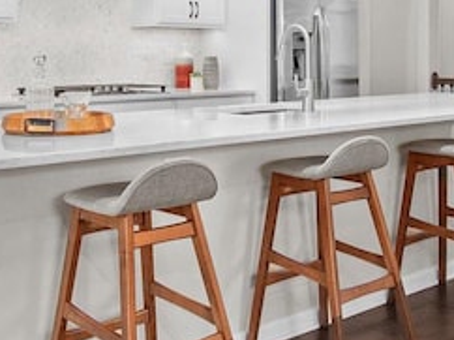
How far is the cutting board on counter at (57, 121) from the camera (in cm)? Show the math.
Endpoints: (0, 123), (115, 122)
Physical size ~ 37.8 cm
Size in pixels = sqrt((115 - 0)**2 + (123 - 122)**2) = 115 px
Focal length ~ 830 px
Distance = focal length * physical size / size in pixels = 830 * 37.8 / 115 = 272.8 cm
